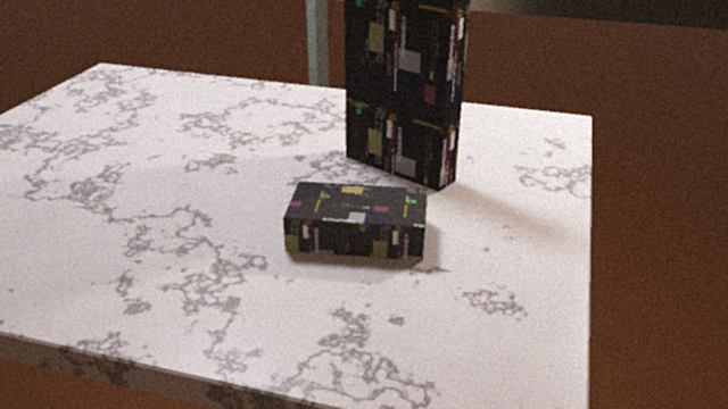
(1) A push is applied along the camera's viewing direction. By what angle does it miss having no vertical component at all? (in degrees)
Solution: 30°
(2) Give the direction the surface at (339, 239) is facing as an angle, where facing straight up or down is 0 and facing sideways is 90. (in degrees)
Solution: 90°
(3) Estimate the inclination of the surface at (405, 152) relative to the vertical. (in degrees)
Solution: 0°
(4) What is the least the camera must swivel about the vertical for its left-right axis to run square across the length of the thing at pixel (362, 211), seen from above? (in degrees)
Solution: 83°
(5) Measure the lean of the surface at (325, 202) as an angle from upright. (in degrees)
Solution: 90°
